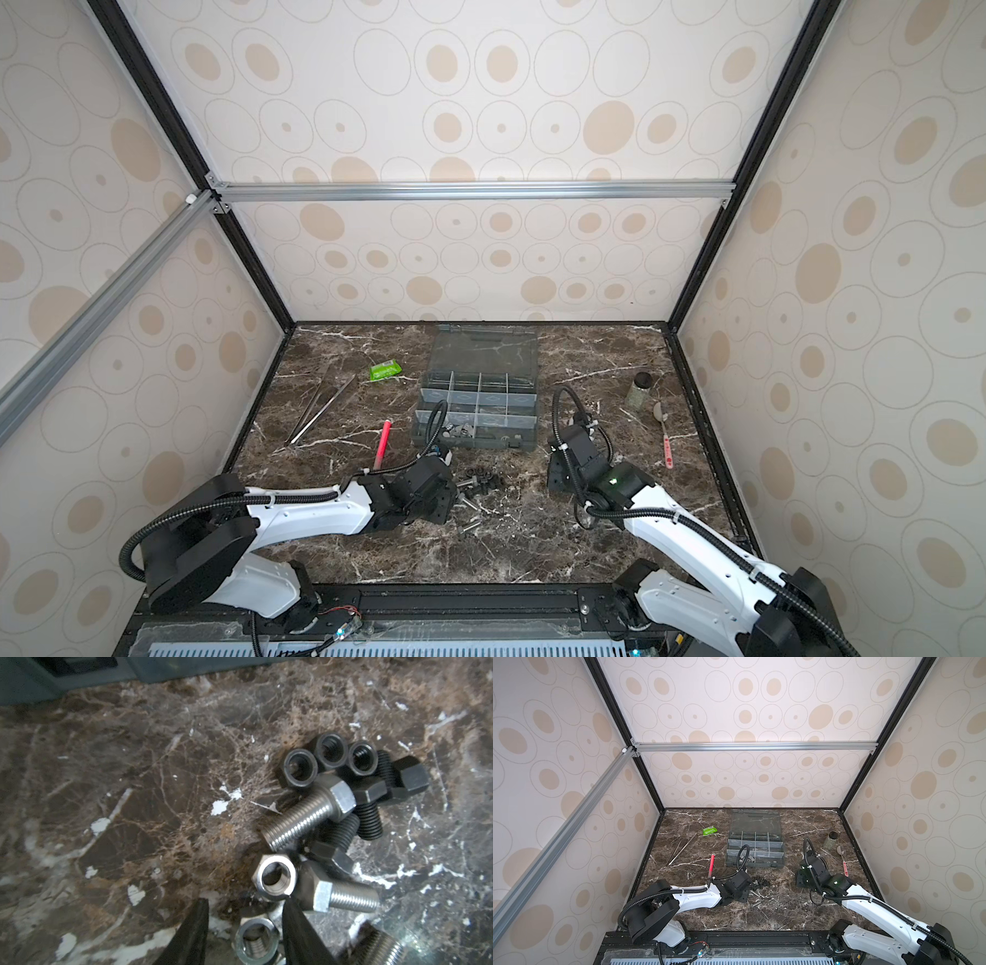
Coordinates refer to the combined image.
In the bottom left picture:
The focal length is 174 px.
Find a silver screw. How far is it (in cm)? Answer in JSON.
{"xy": [307, 817], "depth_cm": 9.2}
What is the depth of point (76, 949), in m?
0.089
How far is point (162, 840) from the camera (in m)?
0.097
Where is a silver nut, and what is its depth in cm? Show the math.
Position in the image: (256, 940)
Opposite edges: (234, 939), (279, 939)
Apparent size = 279 - 234 = 45 px
Actual size ≈ 2.4 cm
Depth = focal length × actual size / apparent size = 174 × 2.4 / 45 = 9.3 cm
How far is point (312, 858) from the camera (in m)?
0.099
